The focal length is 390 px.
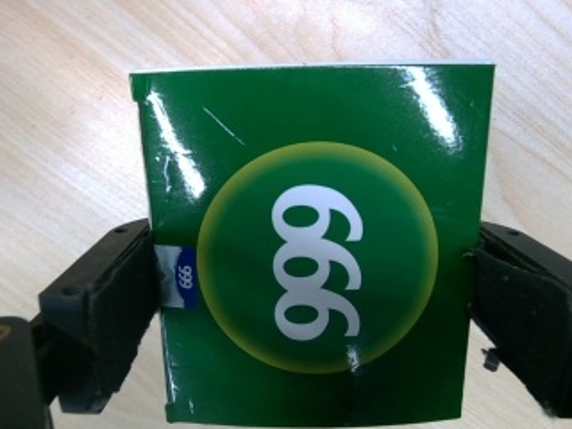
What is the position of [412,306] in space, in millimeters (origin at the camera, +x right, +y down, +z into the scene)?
(26, 19, 80)

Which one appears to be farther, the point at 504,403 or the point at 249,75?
the point at 504,403

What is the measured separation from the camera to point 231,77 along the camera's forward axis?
7.0 centimetres

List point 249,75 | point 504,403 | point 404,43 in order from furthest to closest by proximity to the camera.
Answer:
point 504,403
point 404,43
point 249,75

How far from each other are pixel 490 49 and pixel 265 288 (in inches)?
5.32

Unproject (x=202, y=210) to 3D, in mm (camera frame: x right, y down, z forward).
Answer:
(-16, -1, 75)

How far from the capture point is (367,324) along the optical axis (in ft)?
0.263

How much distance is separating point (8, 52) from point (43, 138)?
0.115ft

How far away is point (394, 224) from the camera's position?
0.250ft

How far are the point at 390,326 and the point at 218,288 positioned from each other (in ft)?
0.118

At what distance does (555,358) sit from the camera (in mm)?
64

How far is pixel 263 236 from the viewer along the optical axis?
2.97 inches

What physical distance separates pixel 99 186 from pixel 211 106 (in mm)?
115

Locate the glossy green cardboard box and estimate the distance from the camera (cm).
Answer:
(311,242), 7.6 cm

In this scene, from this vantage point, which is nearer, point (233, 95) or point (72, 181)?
point (233, 95)

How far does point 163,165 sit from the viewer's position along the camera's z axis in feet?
0.239

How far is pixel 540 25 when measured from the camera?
0.148 m

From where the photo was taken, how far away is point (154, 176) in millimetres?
73
